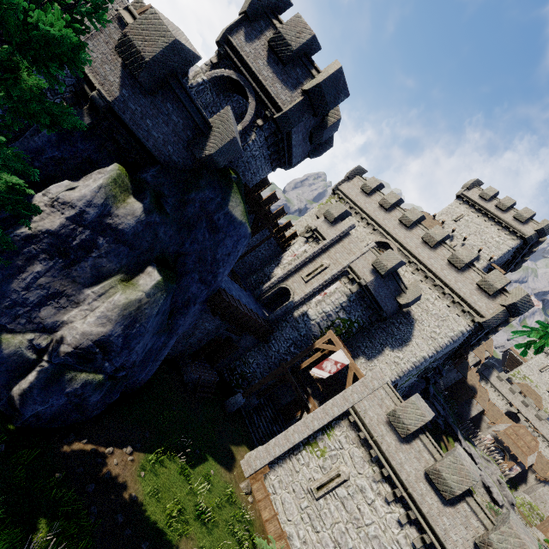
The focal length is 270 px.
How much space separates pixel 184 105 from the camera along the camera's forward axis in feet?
33.3

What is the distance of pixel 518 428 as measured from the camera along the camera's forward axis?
156 ft

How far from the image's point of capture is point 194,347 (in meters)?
18.6

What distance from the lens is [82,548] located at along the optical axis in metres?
8.41

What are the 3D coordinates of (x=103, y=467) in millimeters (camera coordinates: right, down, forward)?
(-6449, 7257, 10344)

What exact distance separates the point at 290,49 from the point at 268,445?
22003 mm

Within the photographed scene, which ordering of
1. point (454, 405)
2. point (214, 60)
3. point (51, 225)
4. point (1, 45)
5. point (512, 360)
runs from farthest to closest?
point (512, 360)
point (454, 405)
point (214, 60)
point (51, 225)
point (1, 45)

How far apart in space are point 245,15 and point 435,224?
114 ft

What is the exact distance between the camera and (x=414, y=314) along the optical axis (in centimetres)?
2384

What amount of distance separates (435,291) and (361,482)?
16186mm

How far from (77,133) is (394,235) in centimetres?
2567

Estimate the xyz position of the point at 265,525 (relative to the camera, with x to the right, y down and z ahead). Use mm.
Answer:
(-531, 14782, 16172)

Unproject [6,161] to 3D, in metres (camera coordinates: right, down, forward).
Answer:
(-5.12, -2.15, 5.24)

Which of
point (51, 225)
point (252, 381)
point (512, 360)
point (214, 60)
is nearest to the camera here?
point (51, 225)

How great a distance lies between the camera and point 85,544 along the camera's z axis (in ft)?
27.7

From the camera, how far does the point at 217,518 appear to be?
1337 centimetres

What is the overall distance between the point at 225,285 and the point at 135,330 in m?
8.36

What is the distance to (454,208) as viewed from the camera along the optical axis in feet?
128

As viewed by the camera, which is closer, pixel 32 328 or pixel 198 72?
pixel 32 328

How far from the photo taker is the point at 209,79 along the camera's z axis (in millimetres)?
13758

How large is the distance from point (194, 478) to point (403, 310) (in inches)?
785

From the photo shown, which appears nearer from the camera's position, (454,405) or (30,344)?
(30,344)

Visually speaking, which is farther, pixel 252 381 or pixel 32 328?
pixel 252 381
